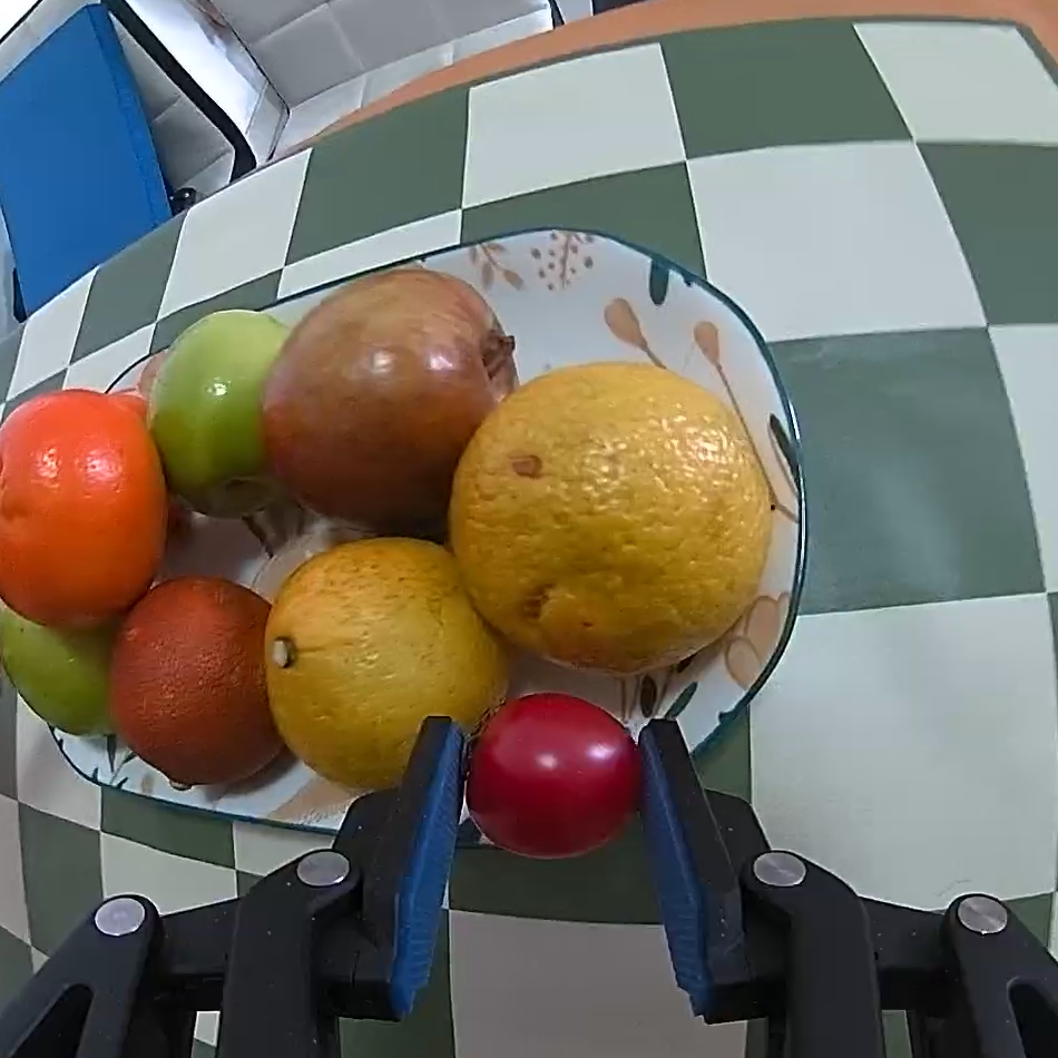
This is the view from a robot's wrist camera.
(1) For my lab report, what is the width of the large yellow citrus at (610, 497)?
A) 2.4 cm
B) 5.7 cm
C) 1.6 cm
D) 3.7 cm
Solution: B)
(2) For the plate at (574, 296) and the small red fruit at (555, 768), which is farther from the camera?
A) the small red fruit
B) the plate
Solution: B)
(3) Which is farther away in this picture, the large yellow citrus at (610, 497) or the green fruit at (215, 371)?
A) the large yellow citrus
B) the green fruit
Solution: B)
